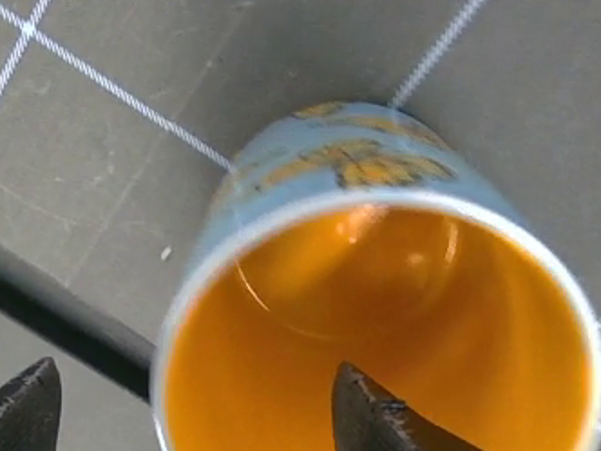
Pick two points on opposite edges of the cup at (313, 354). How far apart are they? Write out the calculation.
Physical size ~ 7.7 cm
Edges: (156, 424), (549, 250)
Size in pixels = sqrt((549 - 156)**2 + (424 - 250)**2) = 430 px
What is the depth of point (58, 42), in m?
0.226
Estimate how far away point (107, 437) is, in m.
0.281
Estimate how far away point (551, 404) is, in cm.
14.4
